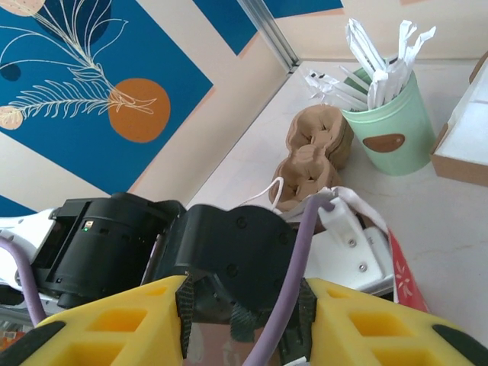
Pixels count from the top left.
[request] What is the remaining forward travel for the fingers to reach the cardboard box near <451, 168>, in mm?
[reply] approximately 315 mm
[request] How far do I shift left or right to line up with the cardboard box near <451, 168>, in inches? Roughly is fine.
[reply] right by 11 in
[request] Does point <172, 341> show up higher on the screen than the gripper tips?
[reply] no
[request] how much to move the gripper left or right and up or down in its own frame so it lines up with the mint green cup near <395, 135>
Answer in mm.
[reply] right by 212 mm, down by 57 mm
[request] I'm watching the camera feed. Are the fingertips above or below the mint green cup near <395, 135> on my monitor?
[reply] below
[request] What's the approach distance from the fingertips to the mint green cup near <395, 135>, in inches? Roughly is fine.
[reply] approximately 13 in
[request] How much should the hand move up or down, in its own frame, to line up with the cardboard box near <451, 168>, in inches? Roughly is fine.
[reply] down by 4 in
